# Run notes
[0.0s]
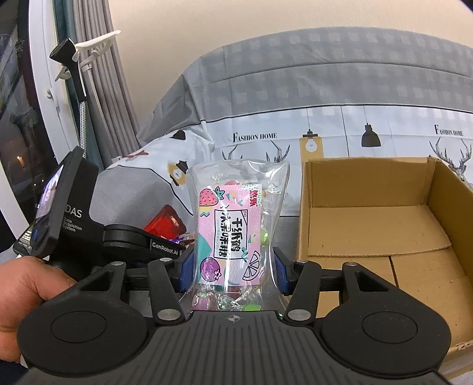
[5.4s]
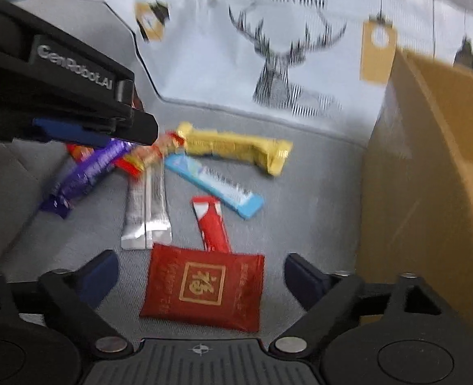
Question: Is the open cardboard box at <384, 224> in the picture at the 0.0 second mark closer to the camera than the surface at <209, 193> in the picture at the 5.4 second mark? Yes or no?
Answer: No.

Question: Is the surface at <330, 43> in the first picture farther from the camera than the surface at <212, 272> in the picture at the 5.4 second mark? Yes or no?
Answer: Yes.

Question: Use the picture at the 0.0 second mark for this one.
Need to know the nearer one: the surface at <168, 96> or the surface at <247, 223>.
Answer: The surface at <247, 223>.

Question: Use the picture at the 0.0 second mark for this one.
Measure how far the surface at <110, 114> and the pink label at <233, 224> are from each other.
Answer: 1000 millimeters.

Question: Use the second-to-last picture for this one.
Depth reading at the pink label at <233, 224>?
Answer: 118 millimeters.

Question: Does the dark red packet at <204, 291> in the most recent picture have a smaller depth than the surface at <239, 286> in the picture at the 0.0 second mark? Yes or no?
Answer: No.

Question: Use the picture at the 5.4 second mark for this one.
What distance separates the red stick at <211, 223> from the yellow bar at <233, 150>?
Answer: 84 millimeters.

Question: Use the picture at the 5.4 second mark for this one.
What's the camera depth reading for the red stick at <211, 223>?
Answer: 253 millimeters.

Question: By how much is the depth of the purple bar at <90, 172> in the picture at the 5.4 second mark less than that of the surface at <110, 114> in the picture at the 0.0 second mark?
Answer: 570 millimeters.

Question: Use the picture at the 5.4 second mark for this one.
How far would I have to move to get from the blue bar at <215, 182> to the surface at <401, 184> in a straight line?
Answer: 169 millimeters.

